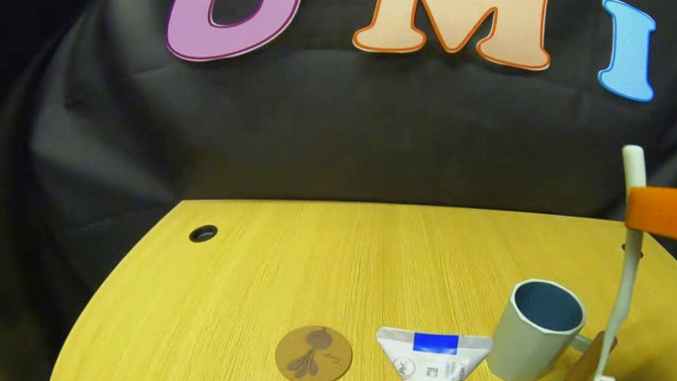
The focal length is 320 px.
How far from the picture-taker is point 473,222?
52.7cm

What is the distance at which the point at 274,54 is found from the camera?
0.488m

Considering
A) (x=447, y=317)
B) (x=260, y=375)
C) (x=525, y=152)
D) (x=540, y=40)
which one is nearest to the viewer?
(x=260, y=375)

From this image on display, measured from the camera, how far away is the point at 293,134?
560mm

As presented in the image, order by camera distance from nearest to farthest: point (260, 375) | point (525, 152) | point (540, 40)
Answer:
point (260, 375) < point (540, 40) < point (525, 152)

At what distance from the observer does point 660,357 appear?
18.0 centimetres

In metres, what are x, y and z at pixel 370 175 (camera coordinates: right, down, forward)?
(0.059, -0.032, 0.593)

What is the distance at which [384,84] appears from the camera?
50.8cm

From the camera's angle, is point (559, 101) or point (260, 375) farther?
point (559, 101)

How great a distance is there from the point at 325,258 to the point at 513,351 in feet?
0.940

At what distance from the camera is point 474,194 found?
0.594 m

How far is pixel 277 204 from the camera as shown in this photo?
0.611m

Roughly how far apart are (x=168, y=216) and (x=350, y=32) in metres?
0.500

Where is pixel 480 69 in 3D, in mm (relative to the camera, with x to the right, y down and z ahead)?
(221, -251, 478)

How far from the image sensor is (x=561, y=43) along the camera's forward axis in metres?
0.425

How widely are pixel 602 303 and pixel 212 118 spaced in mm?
725

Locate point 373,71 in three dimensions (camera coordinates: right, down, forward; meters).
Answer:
(0.043, -0.227, 0.498)

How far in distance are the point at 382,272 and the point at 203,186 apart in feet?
1.406

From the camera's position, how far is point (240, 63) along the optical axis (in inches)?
19.45

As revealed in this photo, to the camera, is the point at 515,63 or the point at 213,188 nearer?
the point at 515,63

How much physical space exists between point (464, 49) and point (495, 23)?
0.083m

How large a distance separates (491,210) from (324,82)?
421 mm
